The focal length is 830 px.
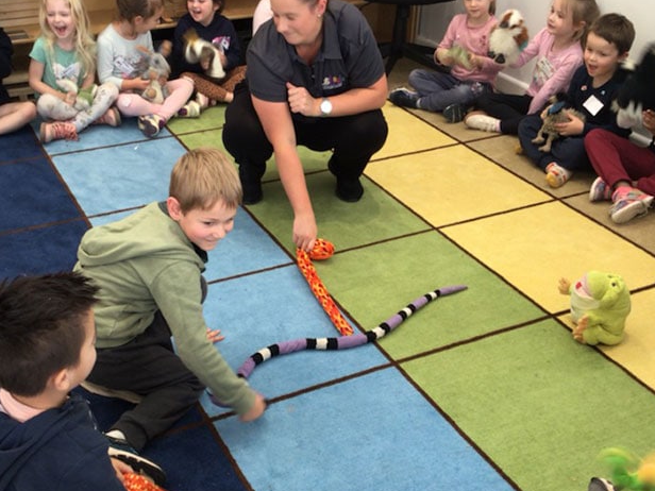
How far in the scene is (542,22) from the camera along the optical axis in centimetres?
412

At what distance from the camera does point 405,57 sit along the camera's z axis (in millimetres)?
4897

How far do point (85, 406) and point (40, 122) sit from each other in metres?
2.83

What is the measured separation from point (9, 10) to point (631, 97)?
119 inches

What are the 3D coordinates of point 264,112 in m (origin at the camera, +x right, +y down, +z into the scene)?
(-0.23, -0.48, 2.99)

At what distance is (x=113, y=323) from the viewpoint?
6.46 ft

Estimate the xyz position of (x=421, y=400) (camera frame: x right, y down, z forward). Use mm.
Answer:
(250, 413, 2229)

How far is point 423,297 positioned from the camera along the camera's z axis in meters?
2.63

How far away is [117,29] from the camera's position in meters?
3.98

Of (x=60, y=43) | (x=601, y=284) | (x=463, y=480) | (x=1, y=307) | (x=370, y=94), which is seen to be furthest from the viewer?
(x=60, y=43)

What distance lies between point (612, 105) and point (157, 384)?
2.30m

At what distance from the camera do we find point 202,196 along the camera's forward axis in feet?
6.15

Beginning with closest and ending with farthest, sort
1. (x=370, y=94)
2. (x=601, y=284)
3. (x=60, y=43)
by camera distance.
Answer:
(x=601, y=284) < (x=370, y=94) < (x=60, y=43)

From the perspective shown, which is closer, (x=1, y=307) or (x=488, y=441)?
(x=1, y=307)

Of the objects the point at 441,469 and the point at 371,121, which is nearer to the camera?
the point at 441,469

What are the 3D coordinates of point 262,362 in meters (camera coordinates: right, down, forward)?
(-0.19, 0.33, 2.35)

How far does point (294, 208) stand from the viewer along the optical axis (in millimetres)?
2892

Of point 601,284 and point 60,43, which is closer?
point 601,284

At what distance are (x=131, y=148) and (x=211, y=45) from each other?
31.0 inches

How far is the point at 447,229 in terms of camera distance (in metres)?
3.09

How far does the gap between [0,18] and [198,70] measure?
104 centimetres

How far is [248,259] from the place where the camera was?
9.43ft

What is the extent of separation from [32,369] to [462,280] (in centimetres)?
172
